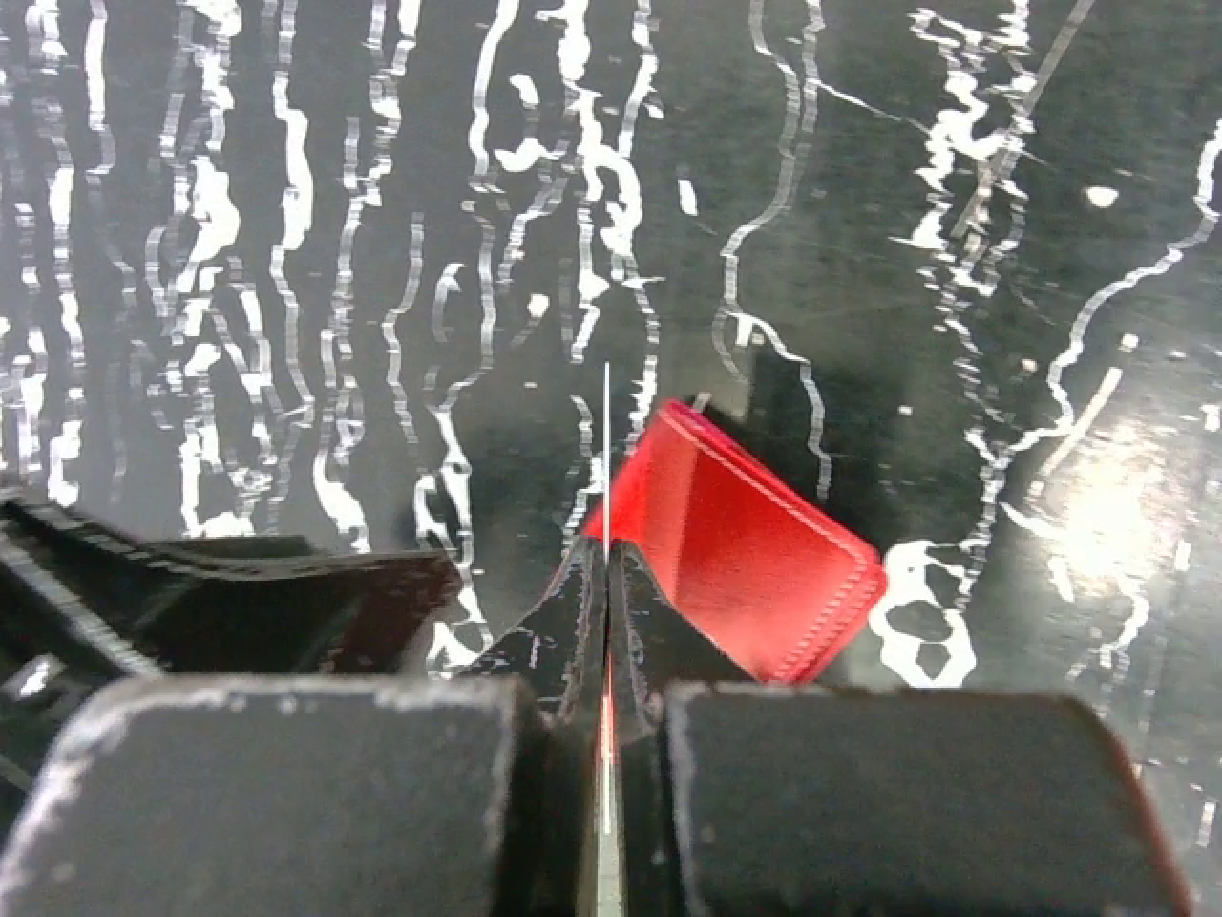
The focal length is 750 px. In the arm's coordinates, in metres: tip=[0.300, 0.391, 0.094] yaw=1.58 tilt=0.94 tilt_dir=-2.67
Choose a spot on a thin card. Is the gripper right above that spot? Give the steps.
Thin card: at (608, 430)
Where the gripper would land: (736, 524)
Offset right in the picture ≈ -0.047 m
Offset up in the picture ≈ 0.025 m
Picture right, in the arm's axes = (cos(yaw), sin(yaw)) = (cos(1.58), sin(1.58)) = (-0.009, 1.000)
Picture up, in the arm's axes = (-sin(yaw), cos(yaw)) = (-1.000, -0.009)
Move = offset right * picture right + offset up * picture up = -0.047 * (-0.009, 1.000) + 0.025 * (-1.000, -0.009) = (-0.025, -0.047) m
New position = tip + move = (0.300, 0.391) + (-0.025, -0.047) = (0.275, 0.344) m
Length of the move = sqrt((-0.025)^2 + (-0.047)^2) = 0.053 m
Lined up (within 0.02 m)? 0.053 >= 0.02, so no
